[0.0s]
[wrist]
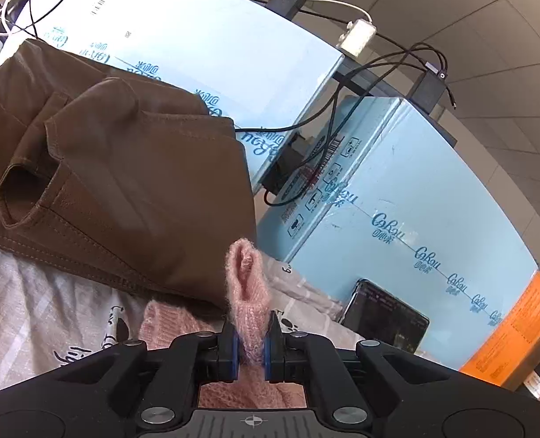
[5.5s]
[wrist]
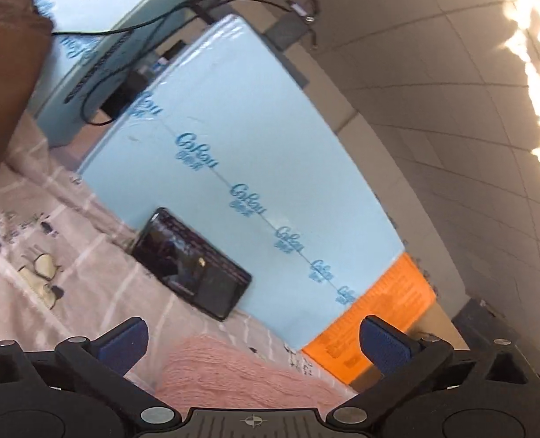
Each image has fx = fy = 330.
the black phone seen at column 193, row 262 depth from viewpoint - 14.8 inches
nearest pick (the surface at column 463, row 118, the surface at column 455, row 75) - the surface at column 455, row 75
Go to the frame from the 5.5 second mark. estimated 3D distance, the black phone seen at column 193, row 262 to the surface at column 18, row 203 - 8.3 inches
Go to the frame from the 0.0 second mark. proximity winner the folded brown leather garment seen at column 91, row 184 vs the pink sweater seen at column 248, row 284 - the pink sweater
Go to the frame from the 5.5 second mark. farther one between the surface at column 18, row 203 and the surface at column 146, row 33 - the surface at column 146, row 33
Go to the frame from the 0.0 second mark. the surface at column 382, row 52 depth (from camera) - 140.5 inches
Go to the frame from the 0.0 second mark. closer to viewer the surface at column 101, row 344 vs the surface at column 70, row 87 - the surface at column 101, row 344
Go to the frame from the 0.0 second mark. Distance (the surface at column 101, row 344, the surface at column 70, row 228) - 2.5 inches
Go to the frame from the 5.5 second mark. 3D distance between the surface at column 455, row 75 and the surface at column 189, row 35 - 112.6 inches
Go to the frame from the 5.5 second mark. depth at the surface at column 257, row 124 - 14.1 inches
